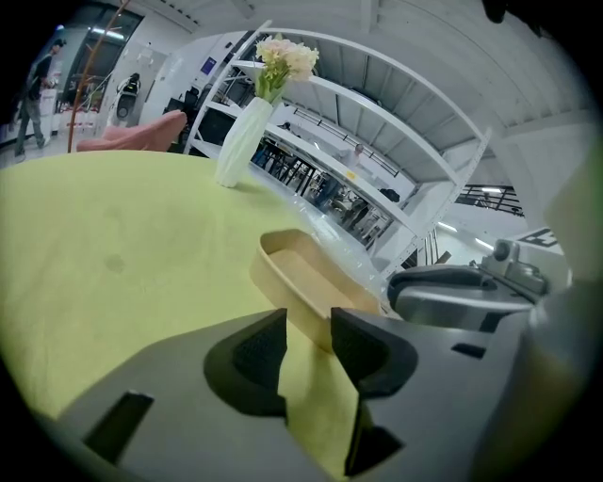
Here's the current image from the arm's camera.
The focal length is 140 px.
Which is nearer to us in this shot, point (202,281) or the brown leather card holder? The camera can't see the brown leather card holder from here.
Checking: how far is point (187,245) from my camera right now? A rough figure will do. Maybe 0.13 metres.
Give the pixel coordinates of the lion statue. I don't see the lion statue anywhere in the frame.
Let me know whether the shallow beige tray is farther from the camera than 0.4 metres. no
